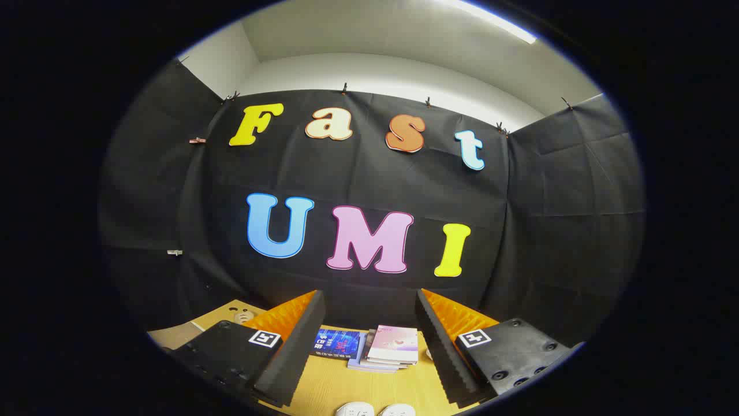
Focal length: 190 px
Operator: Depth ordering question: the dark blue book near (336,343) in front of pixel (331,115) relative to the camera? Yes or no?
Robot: yes
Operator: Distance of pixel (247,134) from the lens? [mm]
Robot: About 813mm from the camera.
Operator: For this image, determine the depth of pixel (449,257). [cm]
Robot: I'd say 84.5cm.
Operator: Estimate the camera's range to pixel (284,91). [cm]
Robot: 85.2cm or so.
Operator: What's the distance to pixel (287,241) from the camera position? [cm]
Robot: Its depth is about 78.0cm.
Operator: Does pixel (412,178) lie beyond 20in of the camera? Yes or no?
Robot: yes
